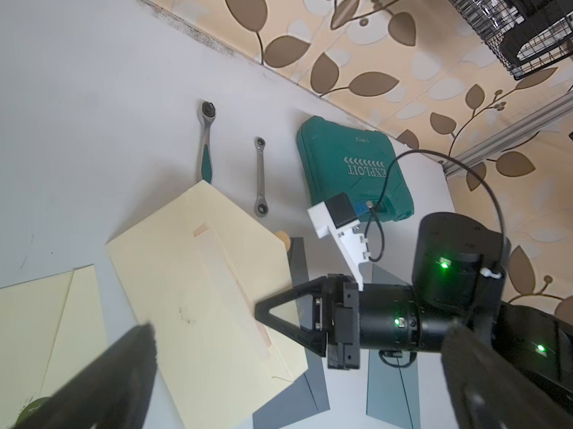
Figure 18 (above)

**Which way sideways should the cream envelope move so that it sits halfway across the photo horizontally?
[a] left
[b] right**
b

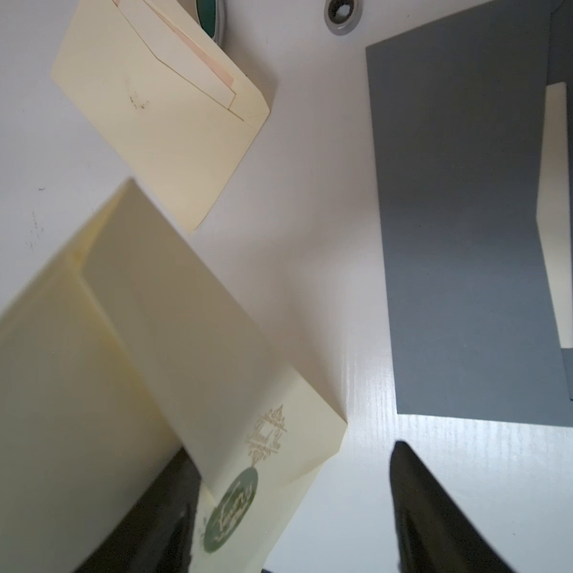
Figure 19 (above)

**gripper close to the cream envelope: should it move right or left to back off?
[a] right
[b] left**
a

